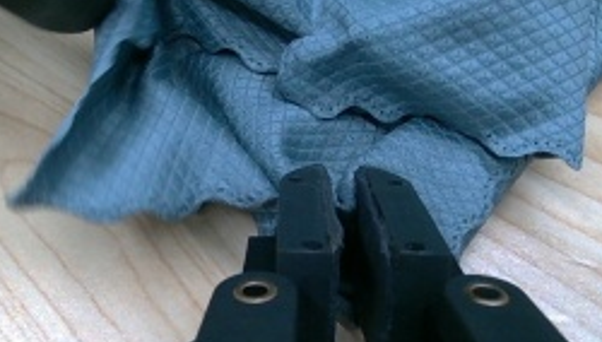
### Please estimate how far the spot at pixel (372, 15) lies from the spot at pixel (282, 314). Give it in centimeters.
About 6.1 centimeters.

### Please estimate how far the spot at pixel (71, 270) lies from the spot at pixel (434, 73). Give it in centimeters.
About 8.4 centimeters.

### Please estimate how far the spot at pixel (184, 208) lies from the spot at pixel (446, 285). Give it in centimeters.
About 5.0 centimeters.

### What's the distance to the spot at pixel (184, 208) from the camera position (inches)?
Looks like 3.8 inches.

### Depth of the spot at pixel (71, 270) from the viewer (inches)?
Roughly 4.3 inches from the viewpoint.

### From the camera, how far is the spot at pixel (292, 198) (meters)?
Estimated at 0.084 meters.

